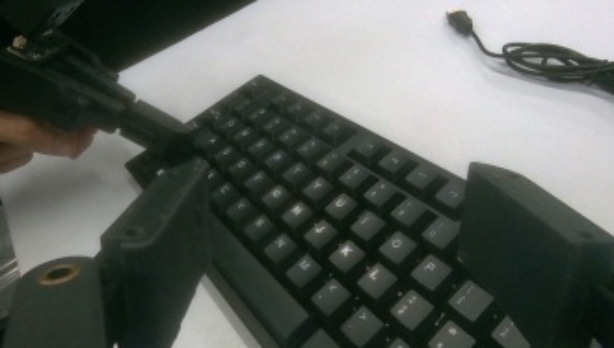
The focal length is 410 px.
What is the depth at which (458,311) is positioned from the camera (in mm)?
162

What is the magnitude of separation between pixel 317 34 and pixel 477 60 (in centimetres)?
15.6

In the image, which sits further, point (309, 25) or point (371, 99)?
point (309, 25)

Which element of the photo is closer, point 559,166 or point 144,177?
point 559,166

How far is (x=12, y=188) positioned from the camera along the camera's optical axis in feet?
1.05

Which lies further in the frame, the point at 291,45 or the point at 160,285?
the point at 291,45

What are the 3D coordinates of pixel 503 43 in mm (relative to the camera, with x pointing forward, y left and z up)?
(323, -157, 105)

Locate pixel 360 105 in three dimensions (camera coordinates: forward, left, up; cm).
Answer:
(30.4, -4.0, 5.2)

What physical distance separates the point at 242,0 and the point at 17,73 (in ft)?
1.36

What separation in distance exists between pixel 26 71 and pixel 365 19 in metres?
0.30

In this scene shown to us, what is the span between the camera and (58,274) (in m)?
0.07

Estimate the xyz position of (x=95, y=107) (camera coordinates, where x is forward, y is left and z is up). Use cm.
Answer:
(23.4, 12.5, 4.0)

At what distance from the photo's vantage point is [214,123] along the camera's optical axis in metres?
0.29

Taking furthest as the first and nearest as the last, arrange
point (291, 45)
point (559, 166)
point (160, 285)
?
point (291, 45) > point (559, 166) > point (160, 285)

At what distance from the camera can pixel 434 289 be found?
170 millimetres

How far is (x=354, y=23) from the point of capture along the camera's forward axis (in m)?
0.40

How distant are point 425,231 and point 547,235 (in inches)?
4.69

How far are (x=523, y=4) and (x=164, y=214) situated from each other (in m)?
0.39

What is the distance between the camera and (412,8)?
0.40m

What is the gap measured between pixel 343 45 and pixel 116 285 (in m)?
0.34

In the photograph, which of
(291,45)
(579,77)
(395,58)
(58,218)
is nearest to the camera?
(579,77)

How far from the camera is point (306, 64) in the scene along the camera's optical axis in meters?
0.36

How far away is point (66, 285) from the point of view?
2.41 inches
